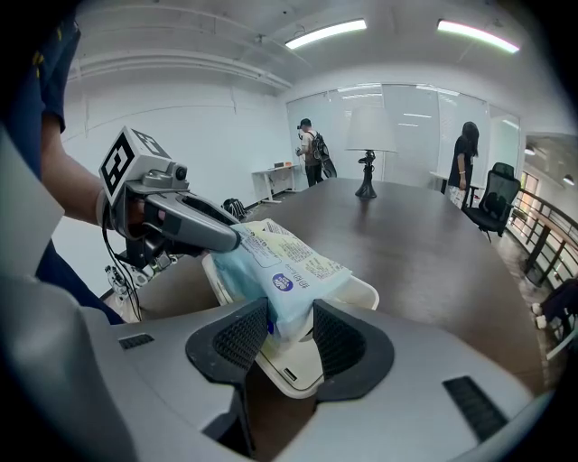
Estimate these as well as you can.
The surface at (382, 213) is how far from the camera? (in centimeters) Roughly is fine.
~40 centimeters
Hey, which is nearer the camera, the surface at (188, 309) or the surface at (190, 267)?
The surface at (188, 309)
What is the depth value of the cream container located at (365, 293)? (in centimeters) Roughly is fine.
~13 centimeters
What's the distance to the surface at (245, 189) from the camera position? (in centimeters) Roughly is fine.
~269 centimeters
How much distance separates the camera from the surface at (358, 244)? (in centimeters) Roughly is fine.
~28 centimeters
